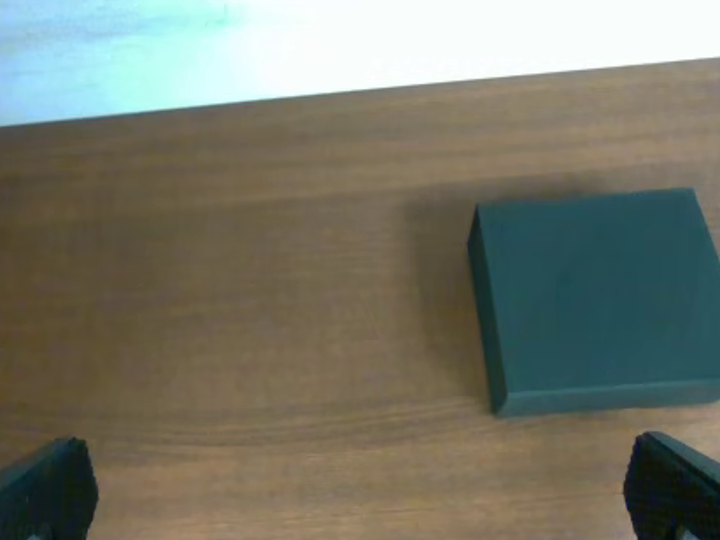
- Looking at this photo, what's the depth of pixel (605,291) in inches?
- 19.1 inches
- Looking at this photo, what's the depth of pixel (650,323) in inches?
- 18.6 inches
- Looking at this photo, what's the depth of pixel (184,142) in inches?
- 27.1 inches
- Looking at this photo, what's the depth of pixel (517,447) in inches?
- 20.4 inches
